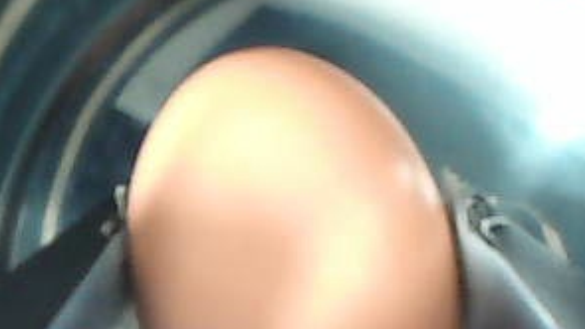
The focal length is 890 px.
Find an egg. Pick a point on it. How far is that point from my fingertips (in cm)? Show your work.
Where the fingertips would meet: pixel (296, 215), depth: about 13.4 cm
Egg: pixel (292, 246), depth: about 11.9 cm
Forward = object depth - fingertip depth = 11.9 - 13.4 = -1.5 cm
Right of the fingertips: about -0.1 cm
Down from the fingertips: about 0.1 cm
Straight-line distance = sqrt(forward^2 + right^2 + down^2) = sqrt((-1.5)^2 + (-0.1)^2 + 0.1^2) = 1.5 cm
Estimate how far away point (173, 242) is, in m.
0.125
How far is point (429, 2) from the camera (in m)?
0.175
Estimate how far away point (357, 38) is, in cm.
17.7
